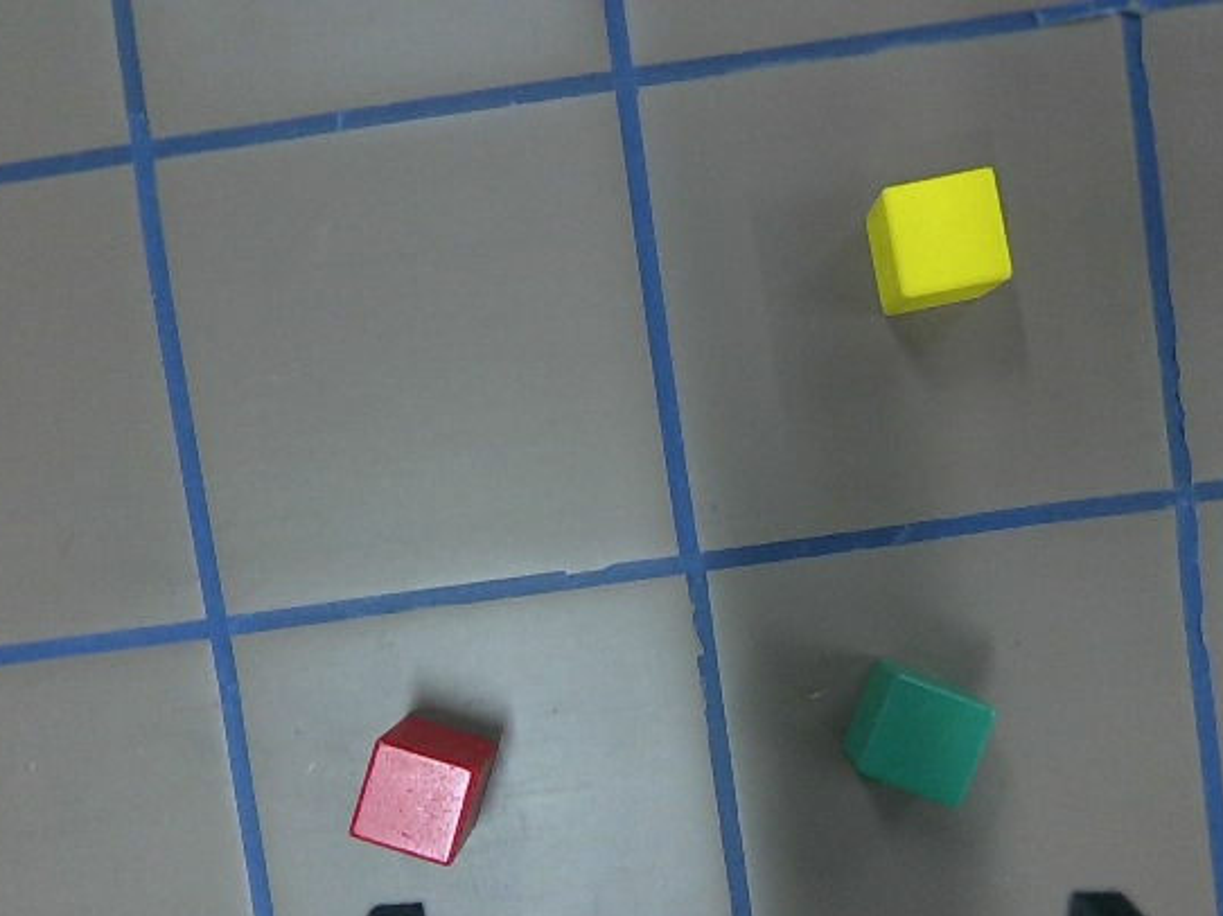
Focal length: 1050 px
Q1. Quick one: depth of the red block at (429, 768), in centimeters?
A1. Approx. 47.5 cm.

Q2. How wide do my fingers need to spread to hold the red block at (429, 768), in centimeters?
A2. Approx. 5.2 cm.

